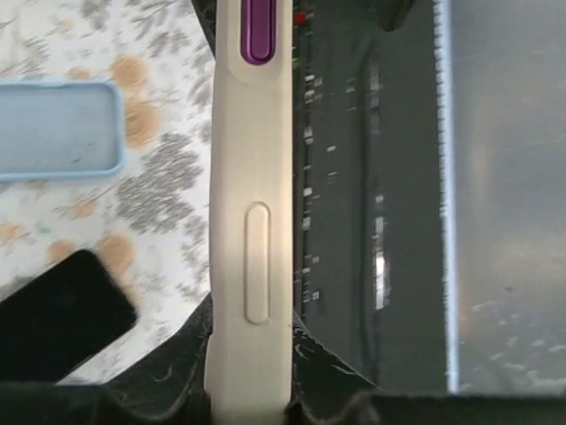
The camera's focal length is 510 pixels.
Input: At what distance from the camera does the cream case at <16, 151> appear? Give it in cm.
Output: Approximately 37.9 cm
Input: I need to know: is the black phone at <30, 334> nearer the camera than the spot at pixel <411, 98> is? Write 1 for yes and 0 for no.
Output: 1
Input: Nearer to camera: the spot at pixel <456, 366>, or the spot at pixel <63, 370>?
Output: The spot at pixel <63, 370>
